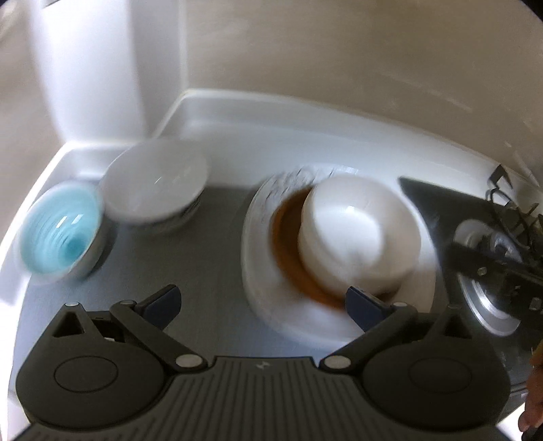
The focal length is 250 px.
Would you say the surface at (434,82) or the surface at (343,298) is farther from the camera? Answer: surface at (434,82)
